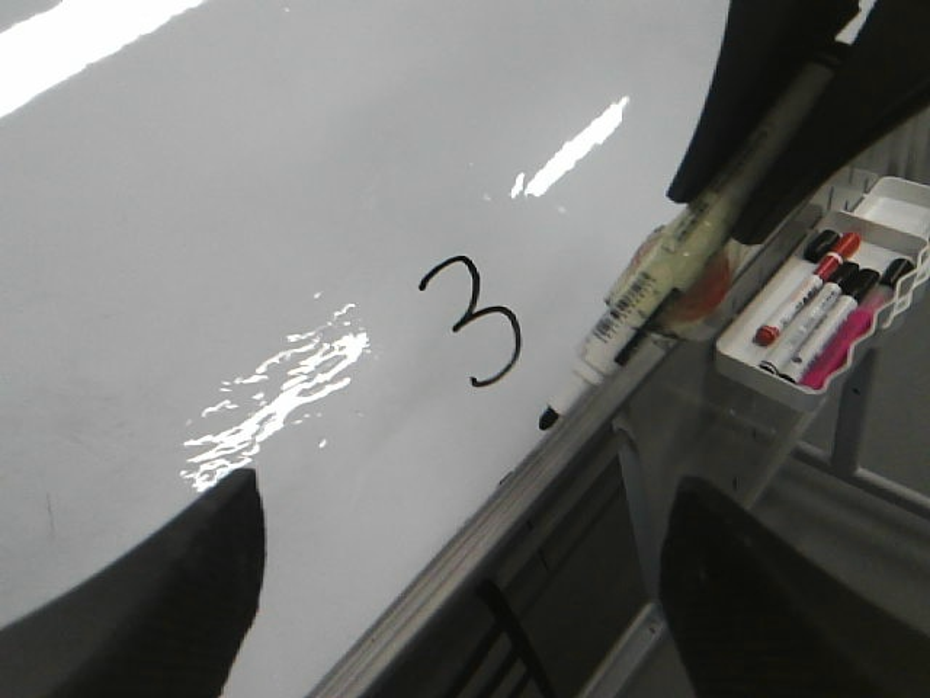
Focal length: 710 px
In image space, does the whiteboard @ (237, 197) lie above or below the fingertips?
above
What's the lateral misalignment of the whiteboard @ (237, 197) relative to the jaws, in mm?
97 mm to the left
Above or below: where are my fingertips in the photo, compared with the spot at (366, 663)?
above
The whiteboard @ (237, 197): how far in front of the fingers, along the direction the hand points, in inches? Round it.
approx. 9 in
